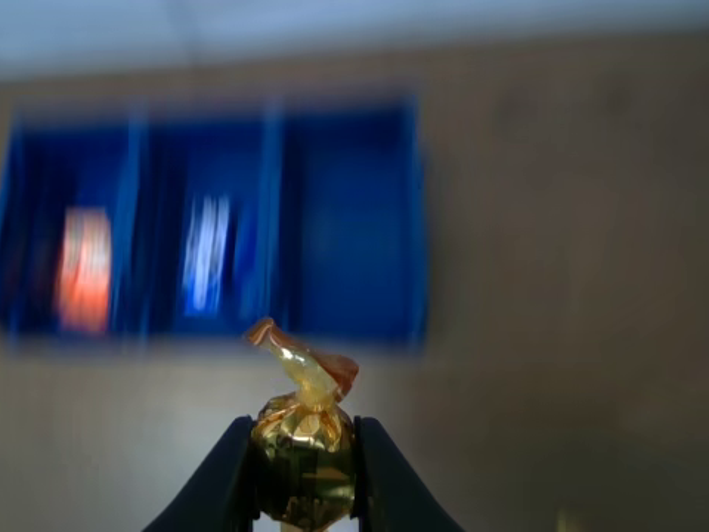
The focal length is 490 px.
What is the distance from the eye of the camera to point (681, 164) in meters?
0.404

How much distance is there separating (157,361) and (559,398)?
0.971 ft

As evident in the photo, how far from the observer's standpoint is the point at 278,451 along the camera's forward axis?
0.082 metres

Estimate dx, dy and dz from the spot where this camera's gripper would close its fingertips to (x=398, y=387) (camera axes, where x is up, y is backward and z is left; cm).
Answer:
(-5.7, -25.5, -3.9)

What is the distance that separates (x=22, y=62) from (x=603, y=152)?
1.764 ft

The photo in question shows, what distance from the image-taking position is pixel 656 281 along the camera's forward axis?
37.6cm

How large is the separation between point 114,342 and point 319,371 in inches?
11.73

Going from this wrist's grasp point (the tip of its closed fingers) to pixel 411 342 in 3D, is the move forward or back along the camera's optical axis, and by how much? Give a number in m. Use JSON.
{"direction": "forward", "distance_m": 0.241}

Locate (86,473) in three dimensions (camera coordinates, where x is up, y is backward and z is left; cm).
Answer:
(-15.3, -33.7, 19.7)

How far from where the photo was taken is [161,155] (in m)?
0.351

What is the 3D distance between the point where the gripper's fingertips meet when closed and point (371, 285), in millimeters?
275

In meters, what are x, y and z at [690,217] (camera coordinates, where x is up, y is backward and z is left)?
(0.037, -0.390, -0.256)

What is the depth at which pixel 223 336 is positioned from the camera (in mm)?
337

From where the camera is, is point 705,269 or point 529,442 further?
point 705,269

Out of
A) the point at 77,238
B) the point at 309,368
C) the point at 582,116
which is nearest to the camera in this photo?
the point at 309,368

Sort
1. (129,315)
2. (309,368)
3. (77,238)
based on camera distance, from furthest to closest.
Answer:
(77,238)
(129,315)
(309,368)

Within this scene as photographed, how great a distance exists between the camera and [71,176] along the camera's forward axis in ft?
1.265

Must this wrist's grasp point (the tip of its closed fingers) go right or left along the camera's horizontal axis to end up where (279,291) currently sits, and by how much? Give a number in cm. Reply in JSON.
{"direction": "left", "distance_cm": 4.1}

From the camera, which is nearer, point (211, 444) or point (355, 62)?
point (211, 444)

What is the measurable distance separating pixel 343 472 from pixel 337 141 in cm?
32.6

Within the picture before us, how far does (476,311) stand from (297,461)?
306 millimetres

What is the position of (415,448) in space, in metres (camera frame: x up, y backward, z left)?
(-0.128, -0.342, -0.042)

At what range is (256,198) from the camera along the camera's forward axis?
0.390 m

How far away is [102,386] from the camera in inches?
13.97

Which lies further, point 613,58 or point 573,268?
point 613,58

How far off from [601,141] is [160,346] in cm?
39.1

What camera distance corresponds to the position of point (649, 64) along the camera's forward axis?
43.2cm
